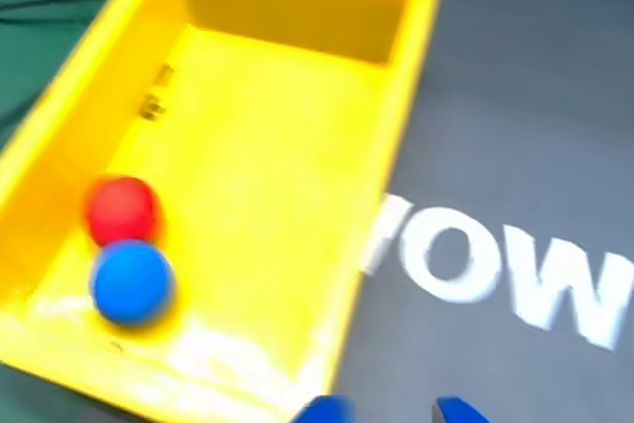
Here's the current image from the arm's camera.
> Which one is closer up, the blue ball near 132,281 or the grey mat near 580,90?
the blue ball
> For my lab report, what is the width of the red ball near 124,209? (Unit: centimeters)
3.1 centimeters
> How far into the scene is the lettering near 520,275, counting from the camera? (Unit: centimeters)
22.8 centimeters
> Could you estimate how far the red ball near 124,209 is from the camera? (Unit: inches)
8.8 inches
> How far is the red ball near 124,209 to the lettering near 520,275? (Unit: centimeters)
17.8 centimeters
